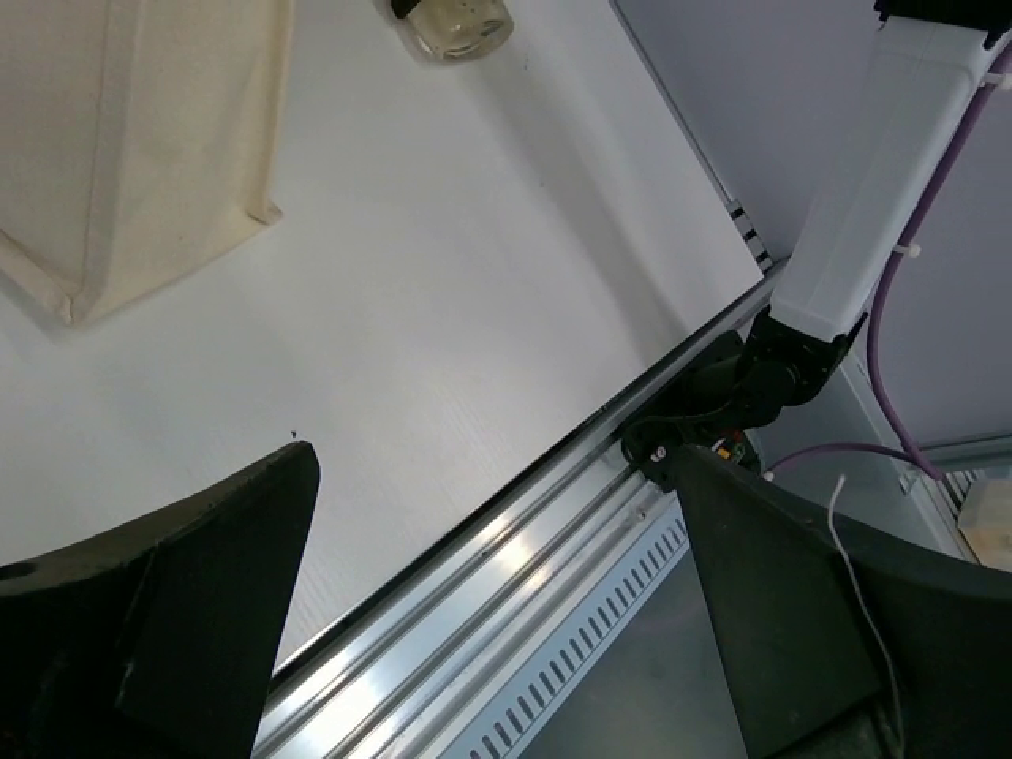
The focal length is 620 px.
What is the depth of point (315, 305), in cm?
39.5
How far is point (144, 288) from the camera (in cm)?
32.2
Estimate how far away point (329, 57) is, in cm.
45.2
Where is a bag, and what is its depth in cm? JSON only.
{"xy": [143, 103], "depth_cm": 24.5}
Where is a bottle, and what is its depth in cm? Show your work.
Position in the image: (451, 27)
Endpoints: (413, 29), (513, 29)
Span in the image = 513 − 413 = 100 px
True span ≈ 8.3 cm
Distance = focal length × true span / span in the image = 620 × 8.3 / 100 = 51.5 cm
